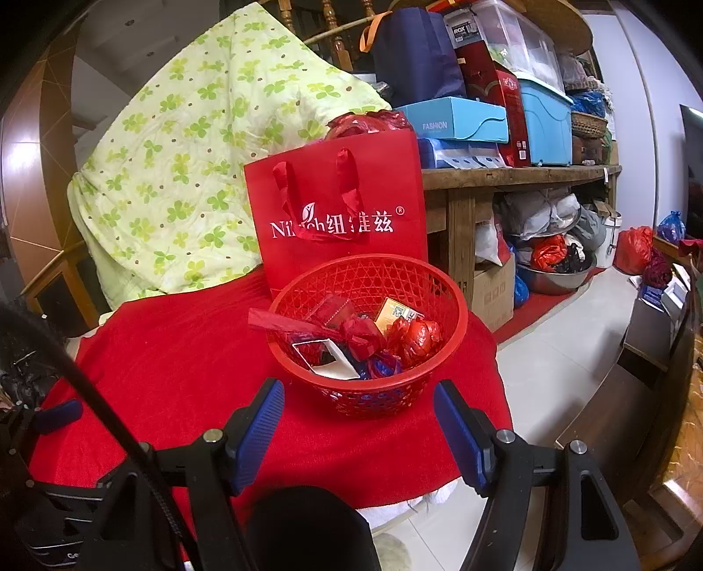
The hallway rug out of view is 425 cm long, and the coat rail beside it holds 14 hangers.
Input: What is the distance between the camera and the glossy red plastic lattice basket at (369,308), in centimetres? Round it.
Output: around 45 cm
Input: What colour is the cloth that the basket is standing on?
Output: The cloth under the basket is red.
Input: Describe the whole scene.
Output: This is a cluttered indoor room with a tiled floor, seen past two dark gripper fingers. A basket of small packets sits in the middle, with a patterned cover behind it. Many household items are stored on the right side.
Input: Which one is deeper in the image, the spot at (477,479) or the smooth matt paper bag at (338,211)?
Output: the smooth matt paper bag at (338,211)
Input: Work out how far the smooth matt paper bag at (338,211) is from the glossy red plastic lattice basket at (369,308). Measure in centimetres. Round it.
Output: around 18 cm
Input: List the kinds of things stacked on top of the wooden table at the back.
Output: Boxes, bags and plastic tubs
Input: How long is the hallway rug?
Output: 425 cm
